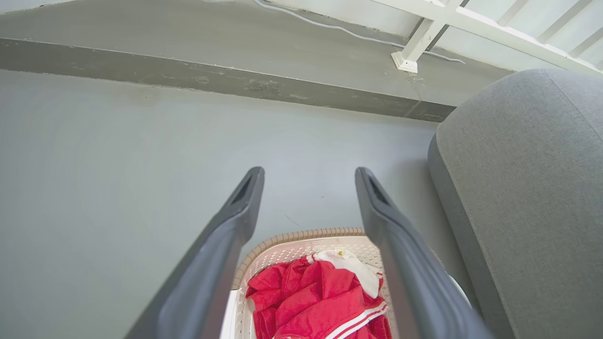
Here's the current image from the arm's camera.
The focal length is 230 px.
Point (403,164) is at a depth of 58.6 cm.
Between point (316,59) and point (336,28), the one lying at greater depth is point (336,28).
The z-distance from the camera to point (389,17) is 75.6 cm.
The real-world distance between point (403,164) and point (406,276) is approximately 57.5 cm.
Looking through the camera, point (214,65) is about 47.5 cm away.
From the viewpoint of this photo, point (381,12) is 74.2 cm away.
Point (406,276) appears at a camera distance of 6.2 cm.
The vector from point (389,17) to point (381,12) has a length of 3.4 cm.
